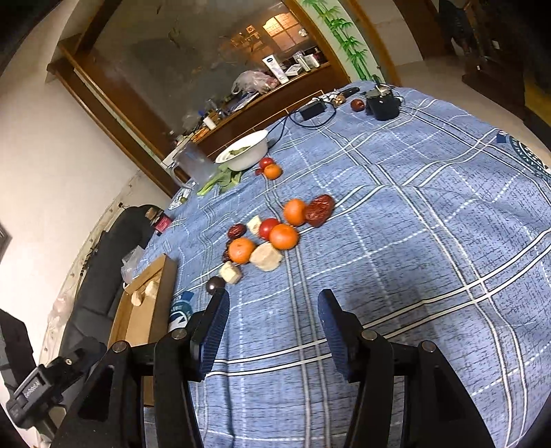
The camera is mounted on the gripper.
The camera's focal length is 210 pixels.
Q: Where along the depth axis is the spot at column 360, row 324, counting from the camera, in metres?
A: ~0.085 m
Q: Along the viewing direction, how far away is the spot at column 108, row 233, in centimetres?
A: ~115.5 cm
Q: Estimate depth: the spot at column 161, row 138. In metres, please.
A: ~1.259 m
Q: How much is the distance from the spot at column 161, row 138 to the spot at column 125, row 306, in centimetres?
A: ~129.4 cm
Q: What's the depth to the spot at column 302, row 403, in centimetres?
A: ~13.4 cm
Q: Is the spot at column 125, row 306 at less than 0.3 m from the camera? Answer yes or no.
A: no
